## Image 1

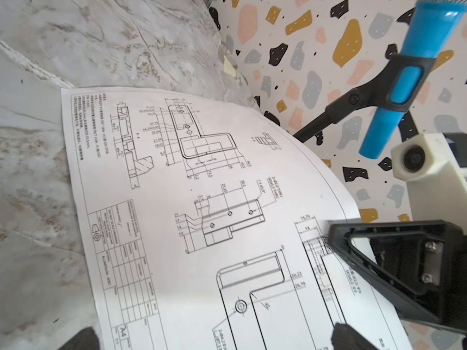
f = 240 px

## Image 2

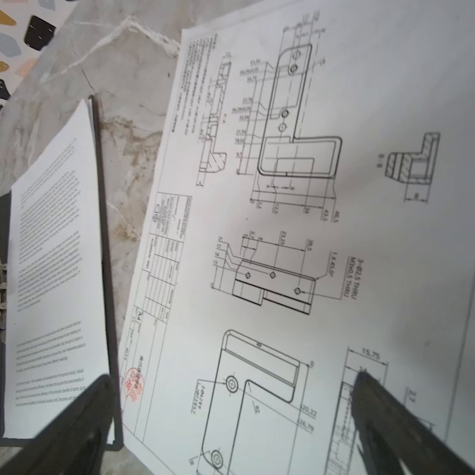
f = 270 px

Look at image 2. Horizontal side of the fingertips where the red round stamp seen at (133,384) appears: left
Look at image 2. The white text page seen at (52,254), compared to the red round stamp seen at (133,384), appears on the left side in the image.
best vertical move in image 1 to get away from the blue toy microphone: down
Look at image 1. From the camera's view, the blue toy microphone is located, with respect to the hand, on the right.
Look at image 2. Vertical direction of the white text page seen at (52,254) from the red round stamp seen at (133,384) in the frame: up
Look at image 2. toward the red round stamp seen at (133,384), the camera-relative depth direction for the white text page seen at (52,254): closer
